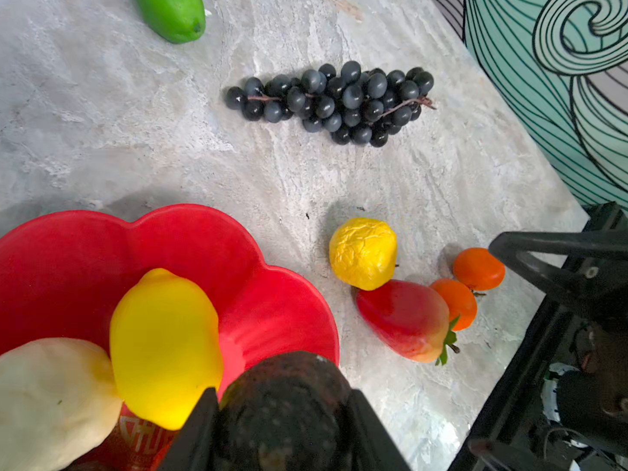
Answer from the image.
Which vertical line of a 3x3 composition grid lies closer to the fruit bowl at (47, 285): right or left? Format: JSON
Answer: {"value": "left"}
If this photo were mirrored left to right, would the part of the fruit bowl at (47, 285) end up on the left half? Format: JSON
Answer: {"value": "no"}
